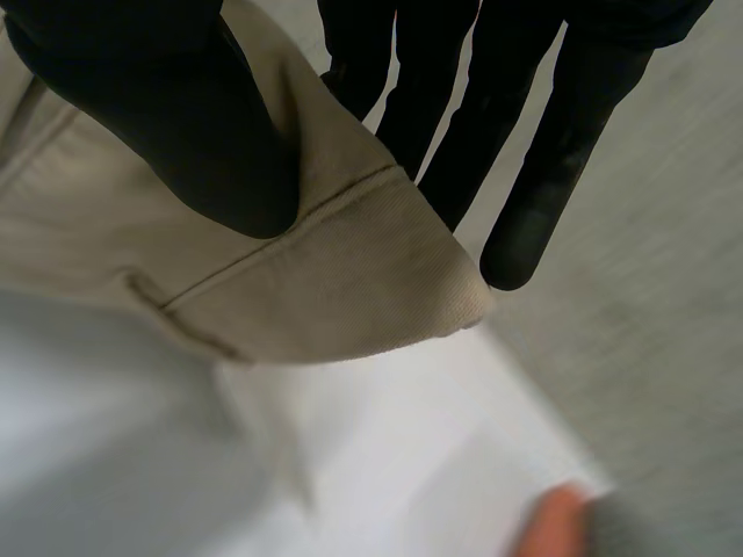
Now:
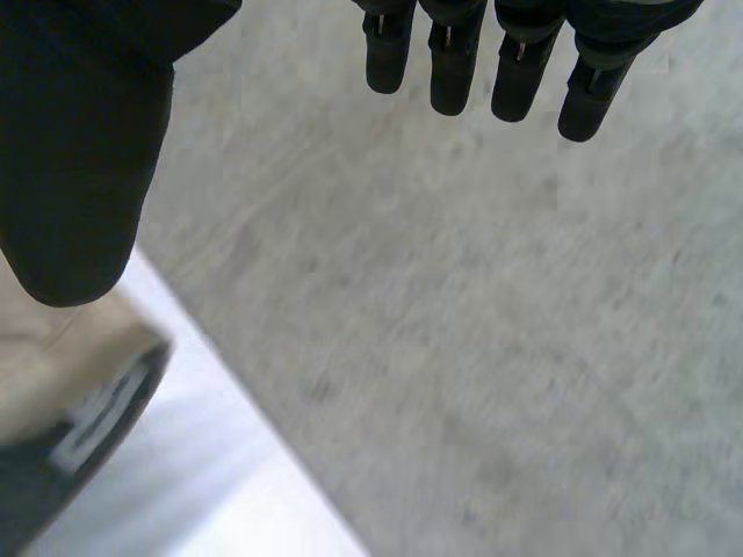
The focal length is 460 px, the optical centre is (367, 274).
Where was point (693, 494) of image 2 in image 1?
out of view
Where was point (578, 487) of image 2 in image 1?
[685, 323]
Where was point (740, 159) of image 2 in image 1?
out of view
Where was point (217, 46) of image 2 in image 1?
out of view
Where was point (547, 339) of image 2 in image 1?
[667, 206]
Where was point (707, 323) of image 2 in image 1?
out of view
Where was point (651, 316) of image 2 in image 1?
out of view
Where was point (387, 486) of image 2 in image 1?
[526, 318]
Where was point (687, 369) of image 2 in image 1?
out of view
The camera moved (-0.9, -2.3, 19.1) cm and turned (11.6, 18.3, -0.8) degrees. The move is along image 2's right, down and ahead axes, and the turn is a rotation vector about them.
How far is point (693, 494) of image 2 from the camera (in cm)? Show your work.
Same point in image 1: out of view, so can't triangulate
Depth ≈ 44.2 cm
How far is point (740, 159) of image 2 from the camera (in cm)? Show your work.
Same point in image 1: out of view, so can't triangulate
Depth ≈ 45.7 cm
